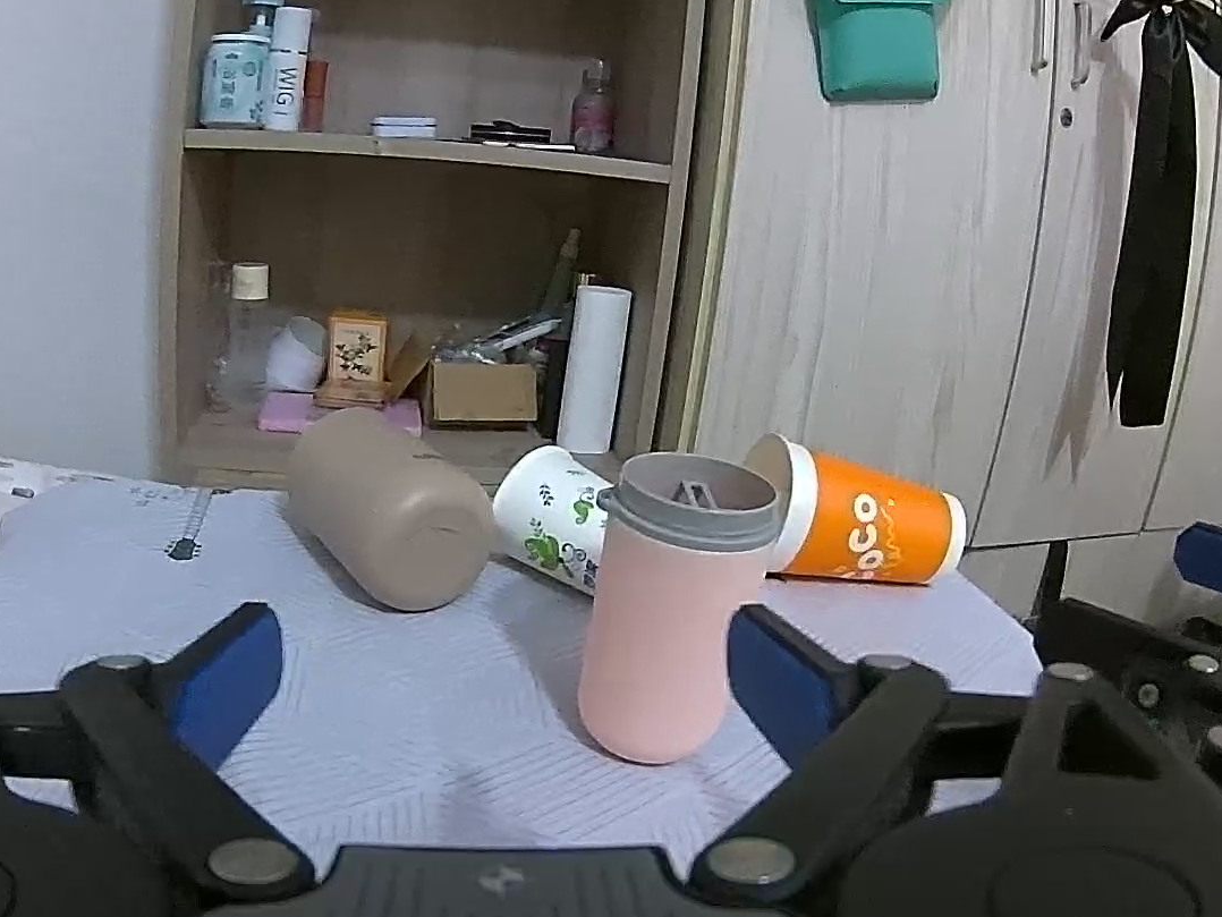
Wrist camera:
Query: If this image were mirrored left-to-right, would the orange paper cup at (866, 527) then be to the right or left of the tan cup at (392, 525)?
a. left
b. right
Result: a. left
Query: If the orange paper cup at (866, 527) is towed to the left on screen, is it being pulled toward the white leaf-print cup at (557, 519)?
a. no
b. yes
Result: b. yes
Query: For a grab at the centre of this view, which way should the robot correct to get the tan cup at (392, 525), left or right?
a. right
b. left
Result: b. left
